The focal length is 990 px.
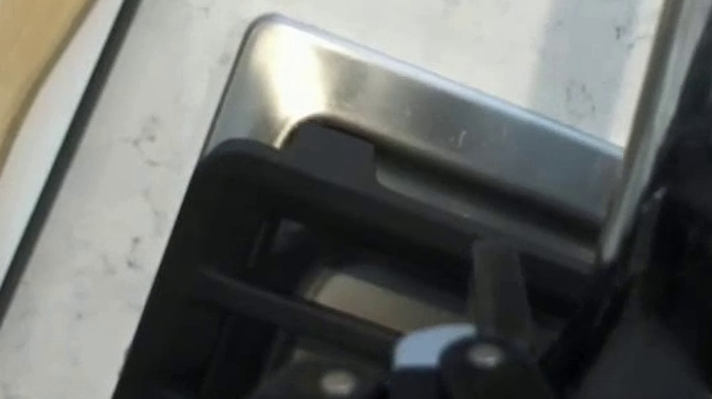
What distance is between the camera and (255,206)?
10.18 inches

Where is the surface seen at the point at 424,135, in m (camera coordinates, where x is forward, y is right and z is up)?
(0.296, 0.021, 0.019)

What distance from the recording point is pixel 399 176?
0.949 ft

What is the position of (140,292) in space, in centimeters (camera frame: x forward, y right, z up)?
(31.2, -6.6, -2.9)

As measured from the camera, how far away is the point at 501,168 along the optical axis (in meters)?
0.297

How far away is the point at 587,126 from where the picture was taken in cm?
30.2

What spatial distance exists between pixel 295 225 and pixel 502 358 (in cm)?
14.6

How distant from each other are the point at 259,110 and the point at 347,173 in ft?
0.148

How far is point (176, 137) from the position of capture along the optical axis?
0.305 m

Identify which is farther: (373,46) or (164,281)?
(373,46)

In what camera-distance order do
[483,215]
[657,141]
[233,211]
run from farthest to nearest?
[483,215], [233,211], [657,141]

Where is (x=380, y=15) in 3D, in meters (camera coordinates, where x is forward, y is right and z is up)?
(0.298, 0.008, 0.056)

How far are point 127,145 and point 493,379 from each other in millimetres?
208

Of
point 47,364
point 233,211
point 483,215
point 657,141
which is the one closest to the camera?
point 657,141

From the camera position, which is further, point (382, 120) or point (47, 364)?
point (47, 364)

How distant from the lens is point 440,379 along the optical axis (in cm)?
12.5

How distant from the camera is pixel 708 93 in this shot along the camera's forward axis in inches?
6.01

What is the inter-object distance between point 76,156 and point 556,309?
0.151 m

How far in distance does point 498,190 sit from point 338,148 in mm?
53

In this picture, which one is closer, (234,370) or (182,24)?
(234,370)

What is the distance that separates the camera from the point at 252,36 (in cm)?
29.2

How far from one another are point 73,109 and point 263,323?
0.290ft

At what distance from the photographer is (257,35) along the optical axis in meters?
0.292
